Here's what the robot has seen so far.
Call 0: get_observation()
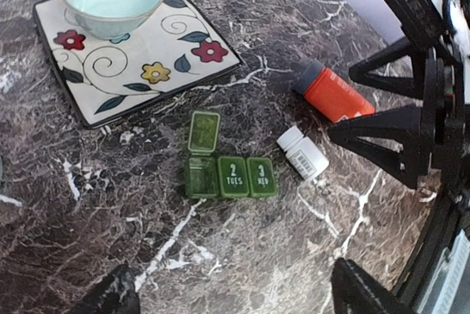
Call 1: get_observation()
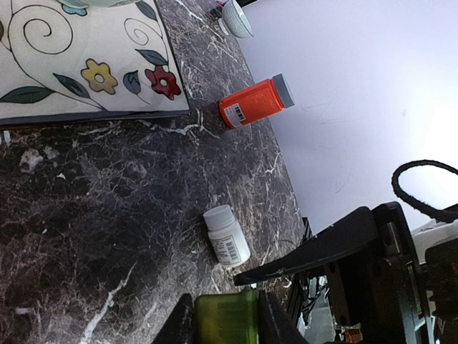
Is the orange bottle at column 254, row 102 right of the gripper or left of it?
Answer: right
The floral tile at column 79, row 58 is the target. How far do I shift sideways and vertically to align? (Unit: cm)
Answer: left 10.7 / up 10.4
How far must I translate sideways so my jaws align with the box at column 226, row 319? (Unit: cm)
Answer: left 0.1
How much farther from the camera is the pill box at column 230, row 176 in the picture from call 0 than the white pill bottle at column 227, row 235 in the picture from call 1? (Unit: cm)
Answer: 4.1
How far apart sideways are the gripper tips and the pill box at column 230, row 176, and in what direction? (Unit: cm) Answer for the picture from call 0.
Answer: left 0.4
